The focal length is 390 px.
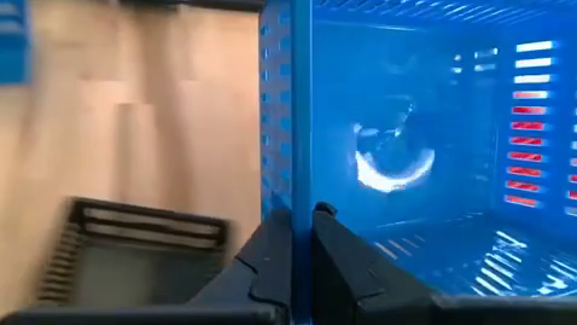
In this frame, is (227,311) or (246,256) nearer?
(227,311)

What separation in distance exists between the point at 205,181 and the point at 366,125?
0.279 meters

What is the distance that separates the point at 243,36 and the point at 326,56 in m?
0.466

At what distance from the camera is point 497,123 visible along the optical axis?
0.263 meters

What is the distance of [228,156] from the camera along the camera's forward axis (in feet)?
1.608

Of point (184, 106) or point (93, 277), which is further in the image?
point (184, 106)

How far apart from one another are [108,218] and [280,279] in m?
0.343

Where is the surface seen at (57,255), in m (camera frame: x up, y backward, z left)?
(-0.088, -0.353, 0.219)

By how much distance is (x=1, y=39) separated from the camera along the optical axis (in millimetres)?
460

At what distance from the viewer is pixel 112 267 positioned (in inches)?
14.57

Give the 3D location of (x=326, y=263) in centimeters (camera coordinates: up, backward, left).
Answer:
(-2.0, -7.7, -0.7)

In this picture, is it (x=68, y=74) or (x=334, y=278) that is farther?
(x=68, y=74)

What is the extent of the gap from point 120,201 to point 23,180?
10.2 centimetres

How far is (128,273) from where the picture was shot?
37.2cm

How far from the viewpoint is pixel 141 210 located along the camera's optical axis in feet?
1.174

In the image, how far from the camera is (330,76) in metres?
0.209

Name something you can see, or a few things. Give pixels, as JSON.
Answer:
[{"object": "blue basket", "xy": [281, 168]}]

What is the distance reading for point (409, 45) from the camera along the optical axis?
0.752ft
